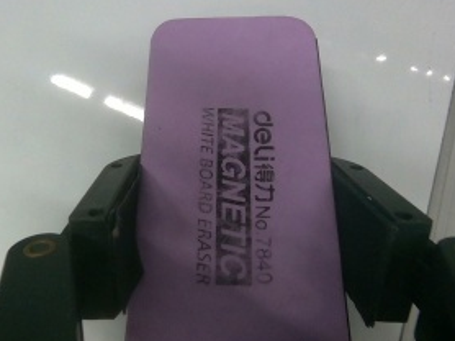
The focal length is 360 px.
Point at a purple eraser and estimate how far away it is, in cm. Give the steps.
Position in the image: (238, 300)
Edges: (141, 190), (331, 190)
Apparent span = 331 - 141 = 190 px
Actual span: about 4.2 cm
Distance = focal length * actual span / apparent span = 360 * 4.2 / 190 = 8.0 cm
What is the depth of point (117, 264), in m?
0.07
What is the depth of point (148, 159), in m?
0.08
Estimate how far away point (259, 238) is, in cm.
7.7
